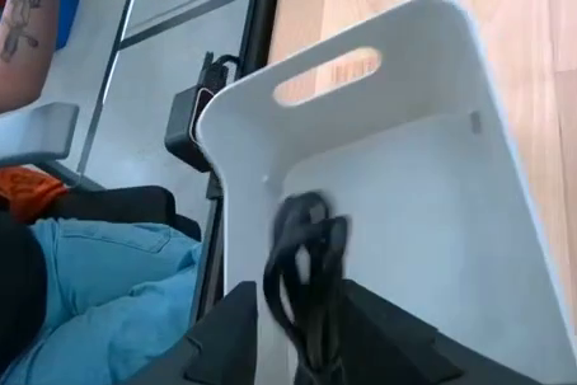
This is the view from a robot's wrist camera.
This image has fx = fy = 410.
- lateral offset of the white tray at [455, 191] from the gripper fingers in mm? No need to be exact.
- Around 90 mm to the right.
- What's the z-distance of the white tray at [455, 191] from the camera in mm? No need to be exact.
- I'd say 215 mm.
